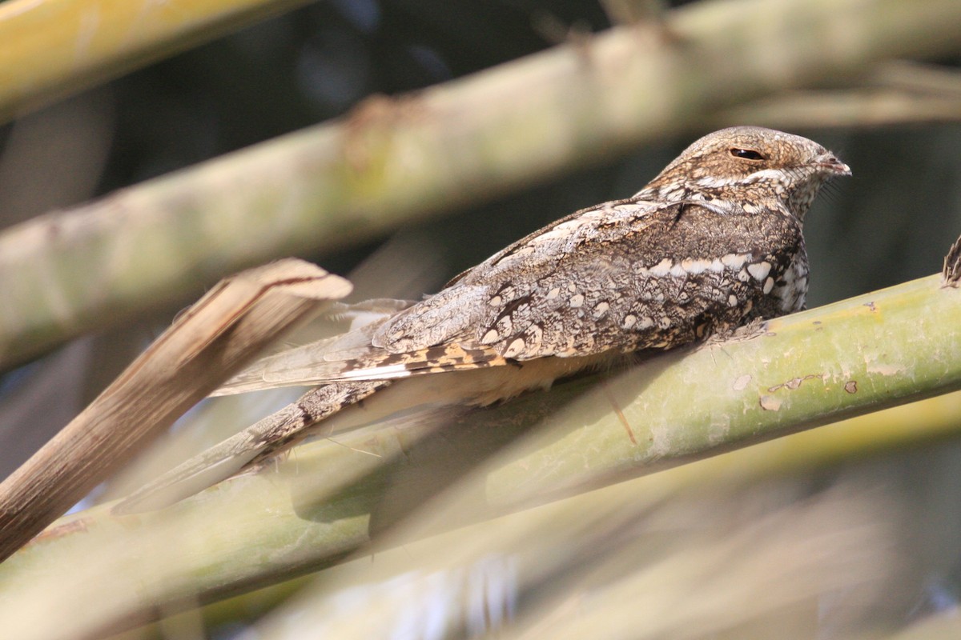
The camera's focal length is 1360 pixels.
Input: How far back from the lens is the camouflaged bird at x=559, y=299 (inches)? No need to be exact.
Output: Approx. 17 inches.
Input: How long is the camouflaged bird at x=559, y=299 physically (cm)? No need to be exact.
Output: Approx. 26 centimetres.
